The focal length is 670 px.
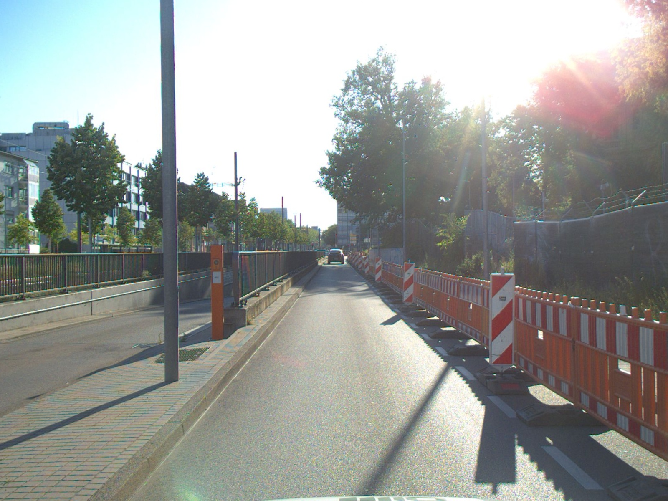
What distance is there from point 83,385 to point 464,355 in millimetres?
5427

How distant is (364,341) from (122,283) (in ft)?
45.3

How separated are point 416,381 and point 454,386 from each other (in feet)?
1.59

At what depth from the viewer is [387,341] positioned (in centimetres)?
1182

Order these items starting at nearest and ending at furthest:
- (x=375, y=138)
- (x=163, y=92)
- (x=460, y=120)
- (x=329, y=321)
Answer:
(x=163, y=92), (x=329, y=321), (x=460, y=120), (x=375, y=138)

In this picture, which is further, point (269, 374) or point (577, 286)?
point (577, 286)

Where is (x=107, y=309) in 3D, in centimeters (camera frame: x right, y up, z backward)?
(-691, -173, -2084)

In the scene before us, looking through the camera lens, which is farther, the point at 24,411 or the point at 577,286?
the point at 577,286

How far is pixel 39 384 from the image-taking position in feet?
27.7

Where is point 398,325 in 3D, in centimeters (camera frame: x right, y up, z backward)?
(142, -155, -1466)

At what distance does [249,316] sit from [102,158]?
44.6 ft

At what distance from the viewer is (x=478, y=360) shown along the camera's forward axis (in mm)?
9839

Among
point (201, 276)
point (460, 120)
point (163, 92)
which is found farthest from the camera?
point (460, 120)

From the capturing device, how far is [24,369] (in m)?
9.63

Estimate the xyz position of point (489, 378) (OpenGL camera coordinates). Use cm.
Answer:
(185, -144, -792)

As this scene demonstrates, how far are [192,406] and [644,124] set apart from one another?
106 feet

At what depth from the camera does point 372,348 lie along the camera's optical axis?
10851mm

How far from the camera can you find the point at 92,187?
23.3 m

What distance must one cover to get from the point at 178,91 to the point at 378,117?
6366cm

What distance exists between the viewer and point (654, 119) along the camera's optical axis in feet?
108

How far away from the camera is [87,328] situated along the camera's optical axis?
15.6m

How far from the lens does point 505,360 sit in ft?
26.2

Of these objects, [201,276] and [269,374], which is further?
[201,276]
